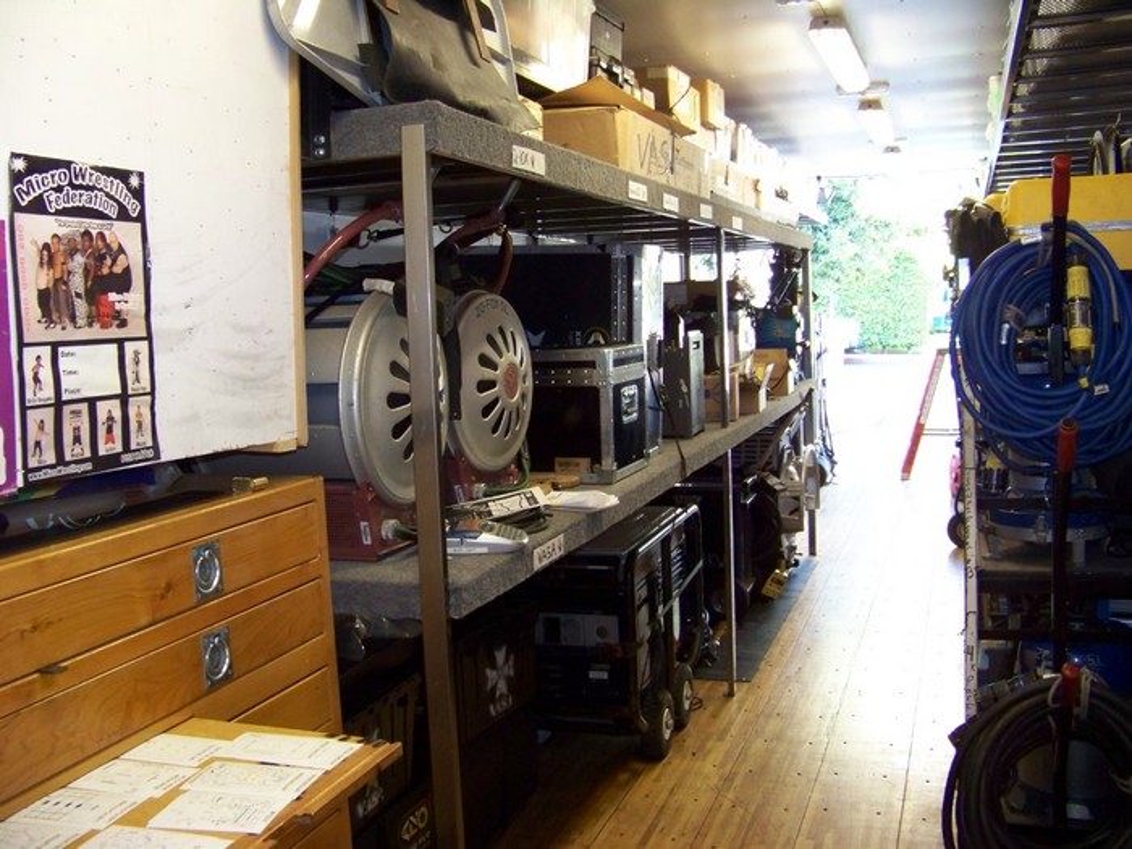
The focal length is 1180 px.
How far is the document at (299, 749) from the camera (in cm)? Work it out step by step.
Edge pixels: (219, 754), (362, 744)
Physical span ~ 21.0 cm
Span in pixels = sqrt((362 - 219)**2 + (754 - 744)**2) = 143 px
Depth = focal length * physical span / span in pixels = 1180 * 21.0 / 143 = 173.3 cm
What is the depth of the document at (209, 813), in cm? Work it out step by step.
Edge pixels: (147, 827), (287, 803)
Physical span ~ 18.3 cm
Span in pixels = sqrt((287 - 147)**2 + (827 - 803)**2) = 142 px
Depth = focal length * physical span / span in pixels = 1180 * 18.3 / 142 = 152.1 cm
